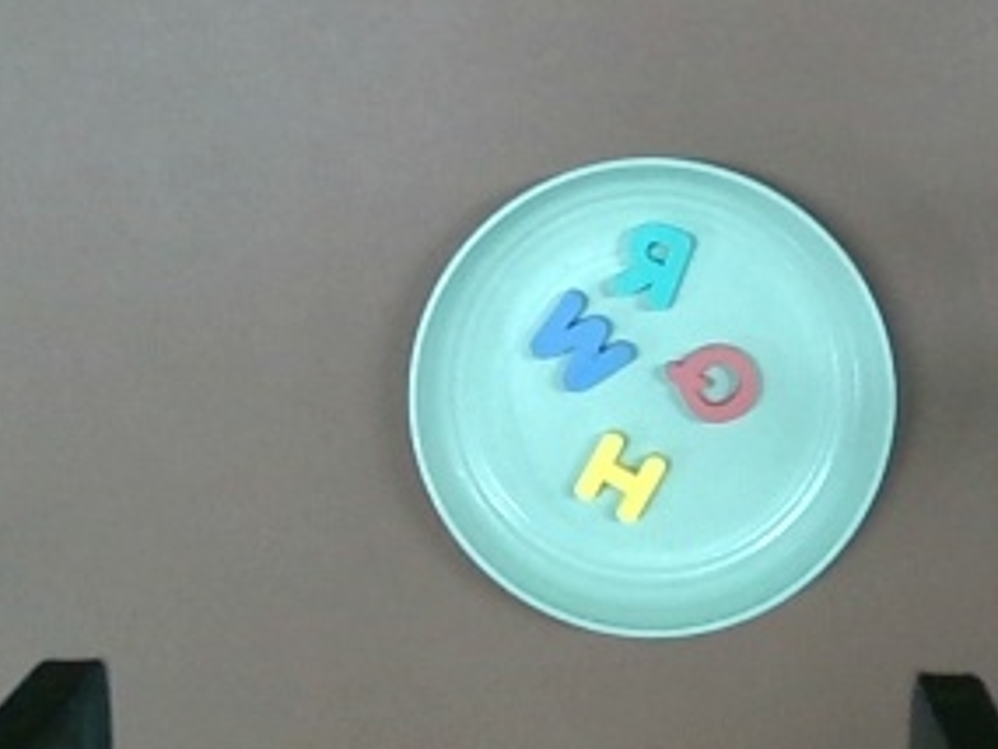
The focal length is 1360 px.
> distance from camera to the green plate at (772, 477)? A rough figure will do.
about 0.58m
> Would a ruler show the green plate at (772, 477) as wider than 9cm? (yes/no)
yes
